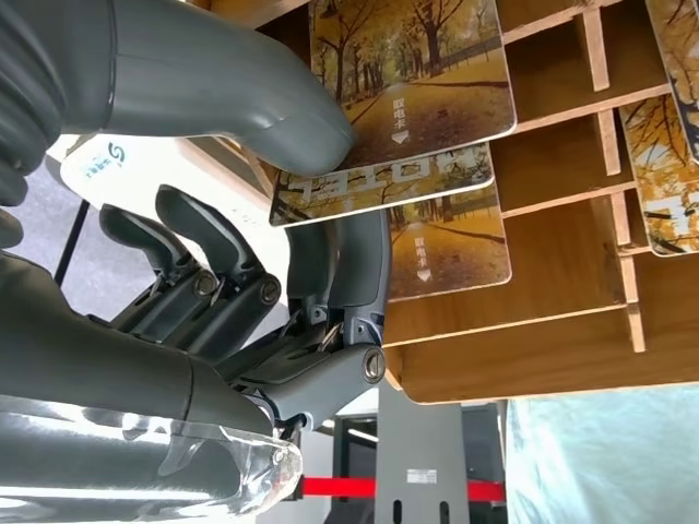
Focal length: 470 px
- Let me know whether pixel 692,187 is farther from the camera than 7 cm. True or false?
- true
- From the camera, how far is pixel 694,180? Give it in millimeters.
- I'd say 125 mm.
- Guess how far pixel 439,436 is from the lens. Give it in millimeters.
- About 1080 mm from the camera.
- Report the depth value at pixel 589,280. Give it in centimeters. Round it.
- Roughly 17 cm from the viewpoint.
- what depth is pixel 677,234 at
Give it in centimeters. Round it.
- About 13 cm from the camera.
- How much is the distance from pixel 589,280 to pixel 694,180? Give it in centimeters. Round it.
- Best guess: 6 cm.
